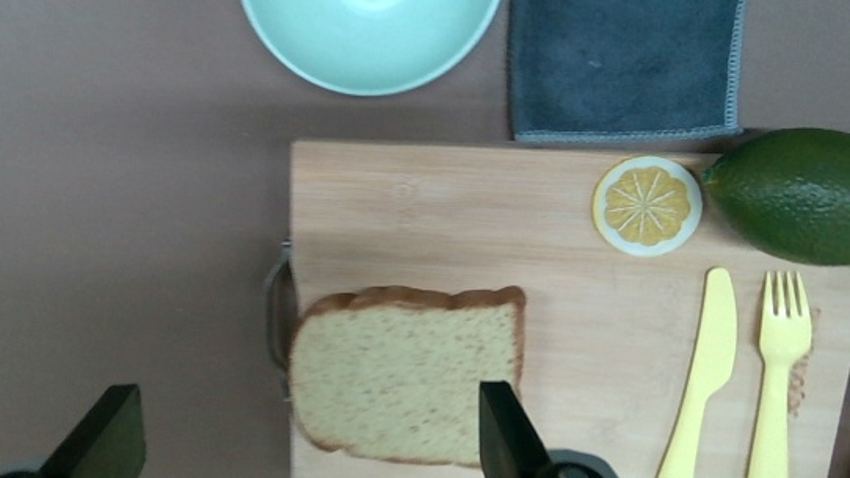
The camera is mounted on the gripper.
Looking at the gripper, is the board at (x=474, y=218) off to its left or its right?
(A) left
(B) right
B
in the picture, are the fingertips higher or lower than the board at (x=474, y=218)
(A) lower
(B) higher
A
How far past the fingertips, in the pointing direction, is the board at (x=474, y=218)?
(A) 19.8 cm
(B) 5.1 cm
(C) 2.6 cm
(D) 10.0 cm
A
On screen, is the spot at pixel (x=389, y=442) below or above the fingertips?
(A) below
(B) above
A
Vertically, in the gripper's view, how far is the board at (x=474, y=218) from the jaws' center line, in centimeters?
1.0 cm up
